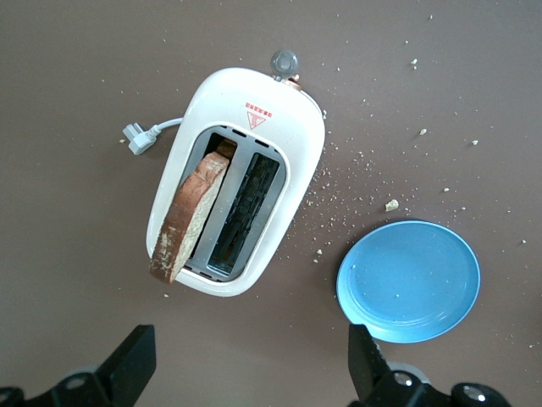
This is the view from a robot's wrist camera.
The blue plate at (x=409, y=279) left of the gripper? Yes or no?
no
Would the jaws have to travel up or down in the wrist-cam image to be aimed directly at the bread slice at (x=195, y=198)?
up
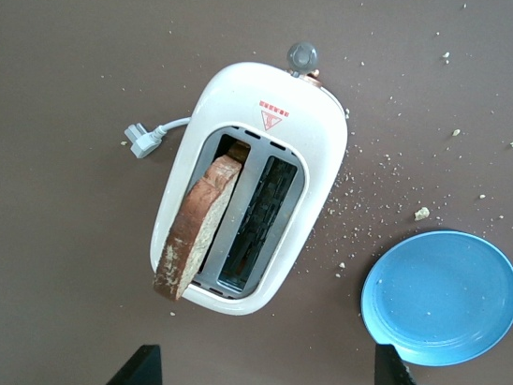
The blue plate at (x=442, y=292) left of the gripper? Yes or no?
no
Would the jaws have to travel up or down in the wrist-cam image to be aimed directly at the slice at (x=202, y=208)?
up
